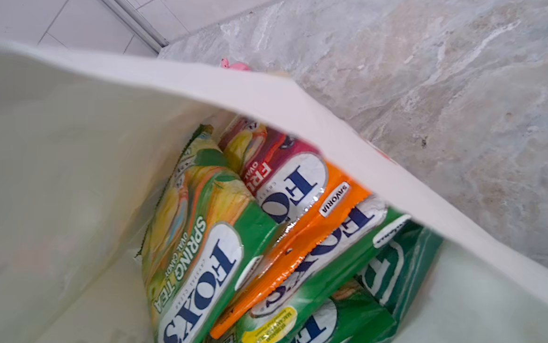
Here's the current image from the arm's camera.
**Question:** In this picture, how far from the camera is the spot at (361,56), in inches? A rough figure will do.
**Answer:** approximately 15 inches

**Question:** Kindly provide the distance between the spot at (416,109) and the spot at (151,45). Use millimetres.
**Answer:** approximately 685 millimetres

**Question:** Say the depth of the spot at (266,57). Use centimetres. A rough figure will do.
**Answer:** approximately 49 centimetres

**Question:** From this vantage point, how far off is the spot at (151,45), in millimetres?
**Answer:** approximately 788 millimetres

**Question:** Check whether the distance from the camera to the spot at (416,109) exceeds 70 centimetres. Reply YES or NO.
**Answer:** NO

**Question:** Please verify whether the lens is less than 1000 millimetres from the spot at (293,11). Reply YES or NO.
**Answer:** YES

